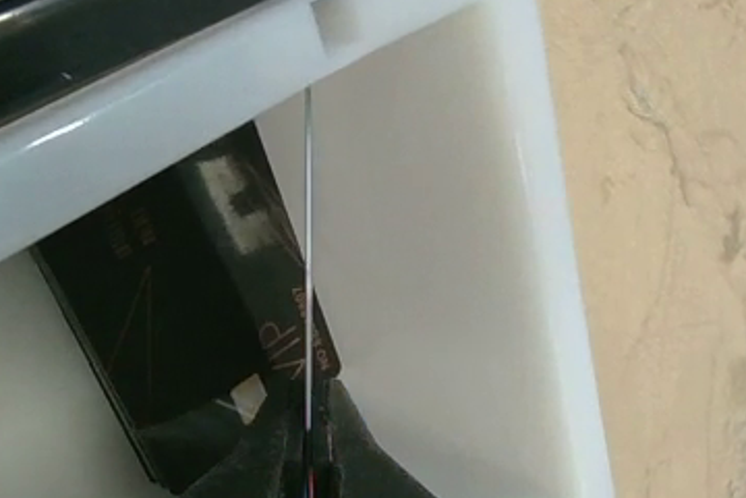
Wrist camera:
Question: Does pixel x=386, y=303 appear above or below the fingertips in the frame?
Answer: above

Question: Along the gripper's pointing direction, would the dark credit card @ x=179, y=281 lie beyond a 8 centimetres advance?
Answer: no

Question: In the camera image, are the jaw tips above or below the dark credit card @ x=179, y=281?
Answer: below

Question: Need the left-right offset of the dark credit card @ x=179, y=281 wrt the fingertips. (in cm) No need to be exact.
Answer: left 3 centimetres

